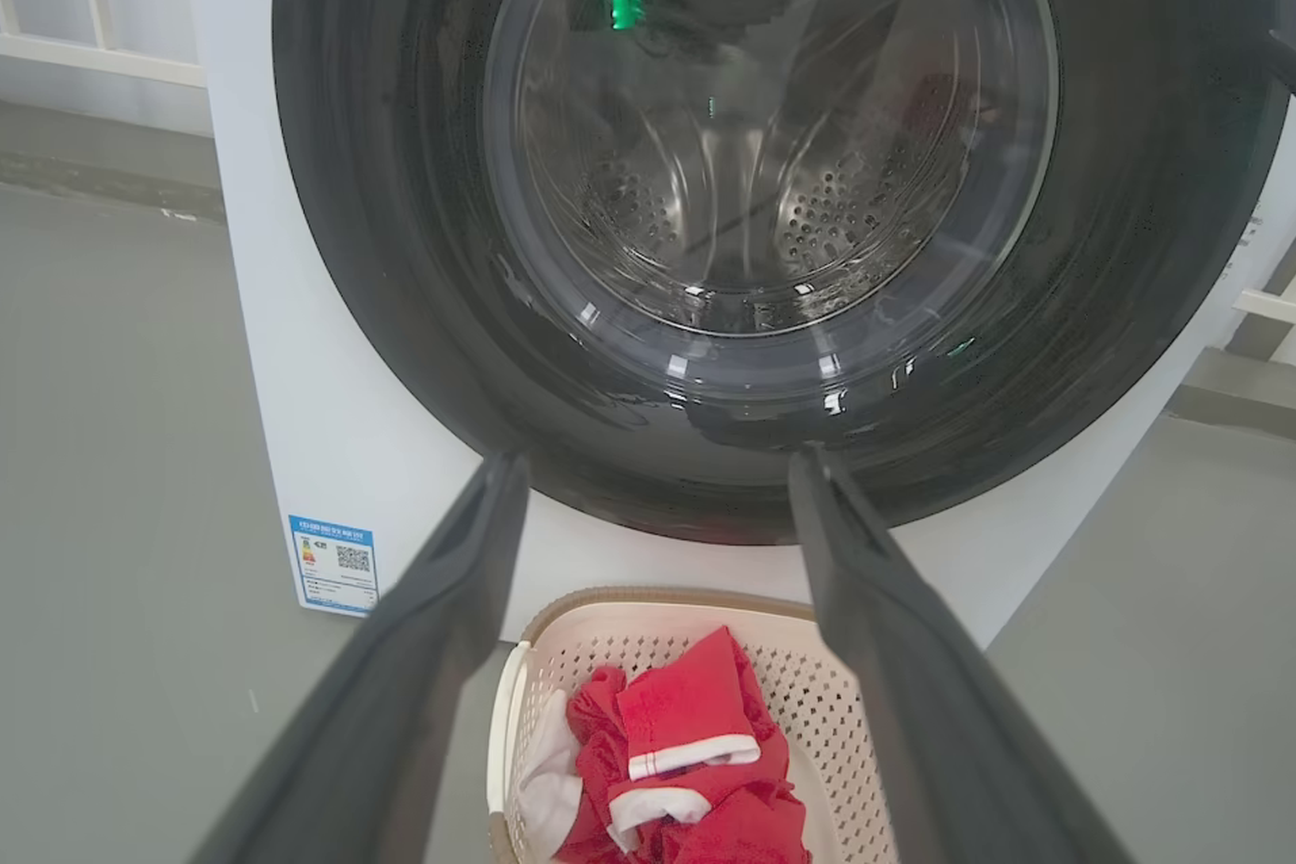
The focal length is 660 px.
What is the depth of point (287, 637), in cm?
59.2
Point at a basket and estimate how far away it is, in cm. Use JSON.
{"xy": [630, 599], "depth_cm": 52.3}
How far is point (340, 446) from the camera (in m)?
0.483
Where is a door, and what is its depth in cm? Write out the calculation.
Pixel: (359, 161)
Endpoints: (306, 217), (1249, 217)
Size in pixels = 1249 − 306 = 943 px
True size ≈ 48.5 cm
Depth = focal length × true size / size in pixels = 660 × 48.5 / 943 = 33.9 cm
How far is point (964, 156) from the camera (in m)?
0.368
